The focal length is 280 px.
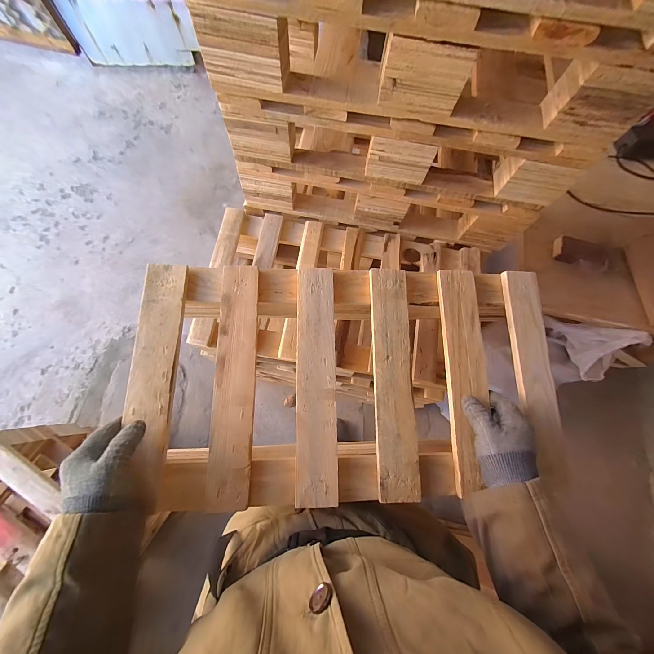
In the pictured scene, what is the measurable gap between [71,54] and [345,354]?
2704mm

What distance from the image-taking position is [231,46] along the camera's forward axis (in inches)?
15.43

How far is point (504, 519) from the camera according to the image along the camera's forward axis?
1.096 ft

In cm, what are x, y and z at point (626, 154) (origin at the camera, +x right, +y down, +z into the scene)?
(100.7, -58.1, 94.0)

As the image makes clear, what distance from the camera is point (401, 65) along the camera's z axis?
39.0 centimetres

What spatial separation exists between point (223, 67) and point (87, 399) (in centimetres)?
151.0

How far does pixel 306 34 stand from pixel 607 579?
210.5 centimetres

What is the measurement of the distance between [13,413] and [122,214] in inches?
44.17

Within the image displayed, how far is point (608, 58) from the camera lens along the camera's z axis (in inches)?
14.03

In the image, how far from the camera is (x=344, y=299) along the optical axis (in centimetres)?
46.9

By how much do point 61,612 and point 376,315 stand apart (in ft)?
1.521

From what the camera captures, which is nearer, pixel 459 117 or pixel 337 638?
pixel 337 638

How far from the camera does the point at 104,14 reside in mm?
1610

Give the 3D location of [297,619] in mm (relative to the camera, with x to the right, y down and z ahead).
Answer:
(-24, 232, 222)

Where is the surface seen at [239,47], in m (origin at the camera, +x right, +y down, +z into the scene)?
(-0.123, -0.392, 0.392)

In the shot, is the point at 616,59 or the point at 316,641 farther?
the point at 616,59

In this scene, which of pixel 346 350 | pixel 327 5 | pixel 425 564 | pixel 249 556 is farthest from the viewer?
pixel 346 350

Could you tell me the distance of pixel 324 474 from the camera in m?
0.388

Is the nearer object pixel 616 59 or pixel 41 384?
pixel 616 59

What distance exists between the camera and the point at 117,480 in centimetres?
31.3

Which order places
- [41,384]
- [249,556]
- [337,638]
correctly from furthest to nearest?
[41,384], [249,556], [337,638]

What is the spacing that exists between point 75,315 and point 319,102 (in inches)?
63.87

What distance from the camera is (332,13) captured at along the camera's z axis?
0.345 meters
